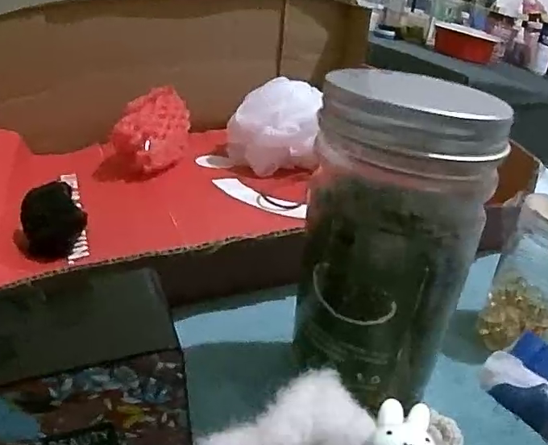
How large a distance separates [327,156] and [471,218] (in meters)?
0.046

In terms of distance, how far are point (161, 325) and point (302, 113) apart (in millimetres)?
268

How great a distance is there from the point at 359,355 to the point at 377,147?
0.070 m

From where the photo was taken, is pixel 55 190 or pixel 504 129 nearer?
pixel 504 129

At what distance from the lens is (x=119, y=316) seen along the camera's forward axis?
0.132m

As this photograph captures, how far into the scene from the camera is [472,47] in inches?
43.92

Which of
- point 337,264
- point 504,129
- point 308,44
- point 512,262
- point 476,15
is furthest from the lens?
point 476,15

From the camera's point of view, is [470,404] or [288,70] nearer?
[470,404]

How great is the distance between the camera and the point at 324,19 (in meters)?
0.460

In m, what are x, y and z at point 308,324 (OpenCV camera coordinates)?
(0.012, 0.035, 0.167)

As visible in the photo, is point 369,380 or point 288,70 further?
point 288,70

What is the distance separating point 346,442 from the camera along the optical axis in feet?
0.344

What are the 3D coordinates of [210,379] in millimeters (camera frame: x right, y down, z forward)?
(-27, 65, 199)

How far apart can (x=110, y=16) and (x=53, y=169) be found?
139mm

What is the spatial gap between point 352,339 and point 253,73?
1.186 ft

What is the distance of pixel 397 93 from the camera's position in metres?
0.130

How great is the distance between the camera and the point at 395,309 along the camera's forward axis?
0.479ft

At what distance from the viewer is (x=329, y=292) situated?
0.507 ft

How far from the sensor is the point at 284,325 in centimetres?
23.4

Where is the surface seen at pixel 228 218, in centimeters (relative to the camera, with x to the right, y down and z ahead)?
(-2.9, -0.3, 31.6)

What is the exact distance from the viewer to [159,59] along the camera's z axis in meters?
0.422

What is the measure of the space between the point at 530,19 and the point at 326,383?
6.060 feet

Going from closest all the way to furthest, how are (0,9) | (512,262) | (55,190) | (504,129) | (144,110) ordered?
(504,129) < (512,262) < (55,190) < (144,110) < (0,9)
